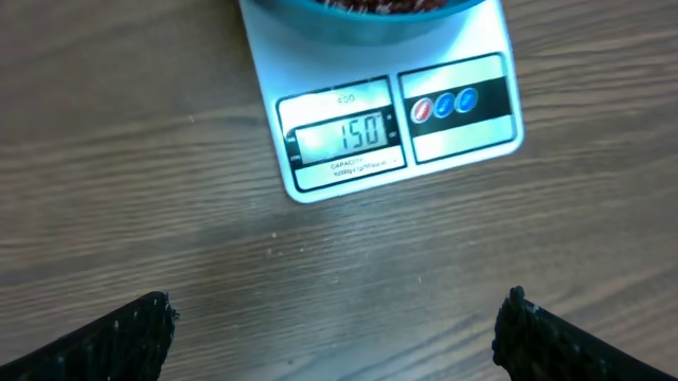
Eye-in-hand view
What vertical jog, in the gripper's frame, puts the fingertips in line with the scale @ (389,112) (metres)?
up 0.024 m
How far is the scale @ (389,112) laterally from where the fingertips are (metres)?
right 0.030 m
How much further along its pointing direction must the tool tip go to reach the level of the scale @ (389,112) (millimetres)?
134 mm
